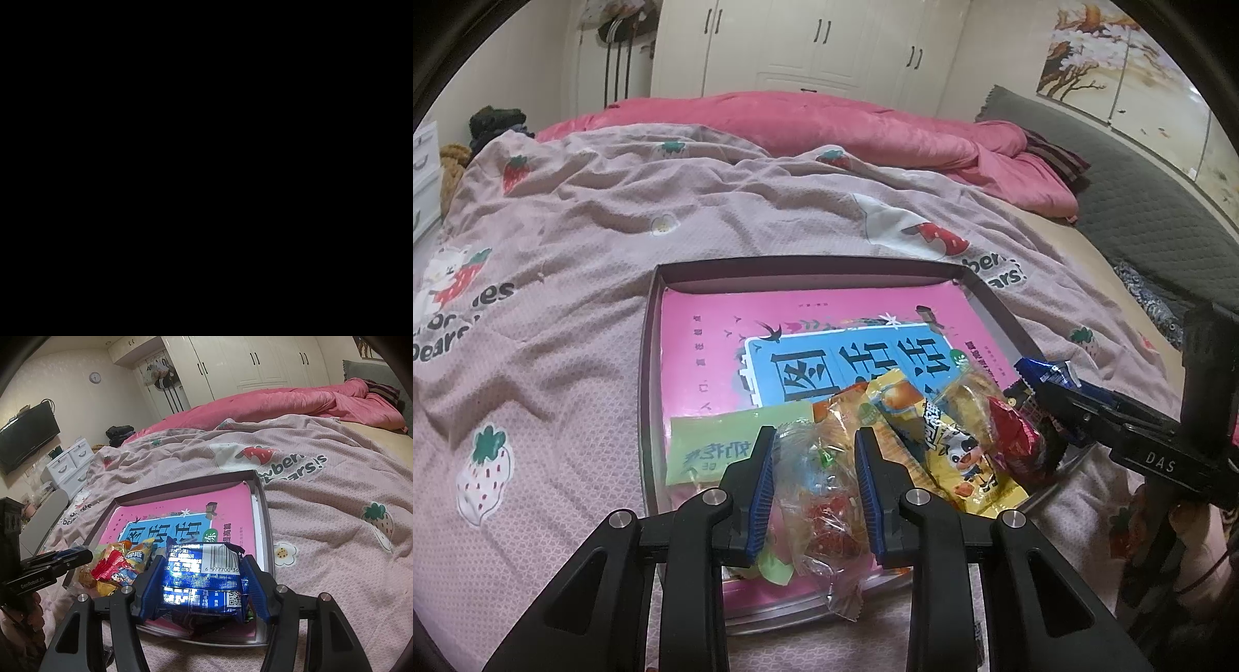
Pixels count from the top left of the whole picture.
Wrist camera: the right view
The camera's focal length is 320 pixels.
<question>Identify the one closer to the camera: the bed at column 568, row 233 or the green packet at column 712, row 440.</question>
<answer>The closer one is the green packet.</answer>
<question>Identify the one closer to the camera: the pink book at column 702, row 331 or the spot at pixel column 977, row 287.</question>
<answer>The closer one is the pink book at column 702, row 331.</answer>
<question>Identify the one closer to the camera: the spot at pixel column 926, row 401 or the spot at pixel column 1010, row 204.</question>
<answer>The closer one is the spot at pixel column 926, row 401.</answer>
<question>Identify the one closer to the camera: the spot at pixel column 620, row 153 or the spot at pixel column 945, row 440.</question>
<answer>The closer one is the spot at pixel column 945, row 440.</answer>
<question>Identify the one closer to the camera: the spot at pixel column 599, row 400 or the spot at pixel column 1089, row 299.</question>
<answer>The closer one is the spot at pixel column 599, row 400.</answer>
